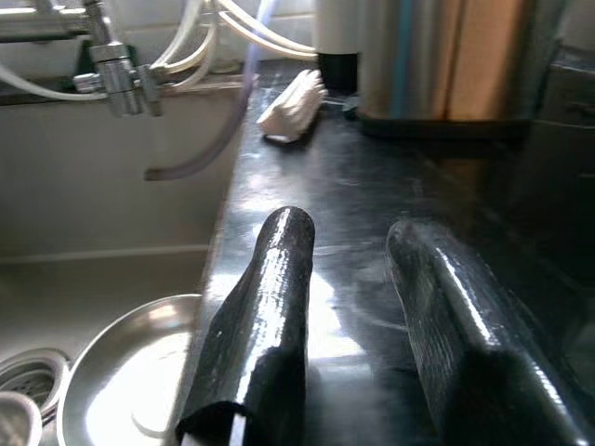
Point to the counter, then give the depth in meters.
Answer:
(373,203), 0.181 meters

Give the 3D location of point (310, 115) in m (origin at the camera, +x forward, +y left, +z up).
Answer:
(0.254, -0.009, 0.070)

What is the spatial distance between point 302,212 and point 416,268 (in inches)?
1.49

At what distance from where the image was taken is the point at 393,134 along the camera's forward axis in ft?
0.782

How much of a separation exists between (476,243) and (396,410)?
81 millimetres

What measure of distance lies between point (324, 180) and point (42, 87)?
1.192 ft

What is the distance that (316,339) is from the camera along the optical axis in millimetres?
118

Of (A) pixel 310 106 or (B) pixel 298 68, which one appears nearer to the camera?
(A) pixel 310 106

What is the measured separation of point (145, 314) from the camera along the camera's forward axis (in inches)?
16.24

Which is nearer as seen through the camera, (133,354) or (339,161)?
(339,161)

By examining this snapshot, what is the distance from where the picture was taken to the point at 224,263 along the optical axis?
0.503ft

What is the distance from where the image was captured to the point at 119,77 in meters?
0.284

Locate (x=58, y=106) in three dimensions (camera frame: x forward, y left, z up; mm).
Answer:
(406, 262, 122)

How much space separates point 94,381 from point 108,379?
0.015 m

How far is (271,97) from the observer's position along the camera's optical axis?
1.077ft

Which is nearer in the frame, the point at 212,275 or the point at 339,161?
the point at 212,275

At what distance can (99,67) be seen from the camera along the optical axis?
280mm

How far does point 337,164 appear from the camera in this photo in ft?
0.713
